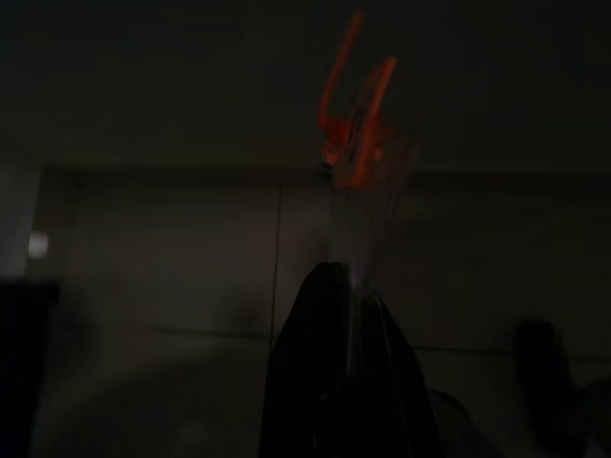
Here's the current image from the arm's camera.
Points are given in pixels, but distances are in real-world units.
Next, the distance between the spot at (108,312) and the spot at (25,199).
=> They're about 25.4 centimeters apart.
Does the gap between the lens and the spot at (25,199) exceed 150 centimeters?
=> Nope
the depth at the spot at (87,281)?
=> Maybe 74.8 centimeters.
